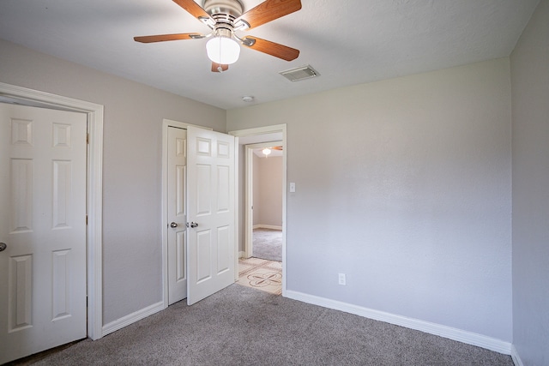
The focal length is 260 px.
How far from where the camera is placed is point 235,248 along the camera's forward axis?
3.68m

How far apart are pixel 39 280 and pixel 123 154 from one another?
4.07 feet

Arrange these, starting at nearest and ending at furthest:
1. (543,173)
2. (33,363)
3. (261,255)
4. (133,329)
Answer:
1. (543,173)
2. (33,363)
3. (133,329)
4. (261,255)

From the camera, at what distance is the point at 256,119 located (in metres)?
3.48

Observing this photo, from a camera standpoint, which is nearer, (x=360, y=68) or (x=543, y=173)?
(x=543, y=173)

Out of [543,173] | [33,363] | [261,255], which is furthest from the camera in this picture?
[261,255]

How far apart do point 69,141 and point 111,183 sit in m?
0.48

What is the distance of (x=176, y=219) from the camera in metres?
3.07

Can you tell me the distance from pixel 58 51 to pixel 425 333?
395 centimetres

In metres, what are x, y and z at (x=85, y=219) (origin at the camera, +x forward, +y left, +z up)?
(2.36, 1.71, -0.33)

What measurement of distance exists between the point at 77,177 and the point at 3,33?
3.67 ft

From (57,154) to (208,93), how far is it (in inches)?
62.0

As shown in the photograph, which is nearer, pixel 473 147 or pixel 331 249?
pixel 473 147

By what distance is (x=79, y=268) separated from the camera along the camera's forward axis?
2.32 m

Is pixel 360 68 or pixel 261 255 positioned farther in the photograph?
pixel 261 255

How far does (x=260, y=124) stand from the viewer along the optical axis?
345 cm

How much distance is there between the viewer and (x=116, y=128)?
8.28 feet

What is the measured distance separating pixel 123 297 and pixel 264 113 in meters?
2.59

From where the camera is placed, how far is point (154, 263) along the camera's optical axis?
112 inches

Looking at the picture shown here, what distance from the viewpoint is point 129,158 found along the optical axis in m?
2.62

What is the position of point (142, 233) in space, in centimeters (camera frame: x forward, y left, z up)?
(272, 137, -53)

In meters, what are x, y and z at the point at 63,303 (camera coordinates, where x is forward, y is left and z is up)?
(2.25, 1.81, -1.04)

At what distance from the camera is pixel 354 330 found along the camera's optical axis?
2.48m
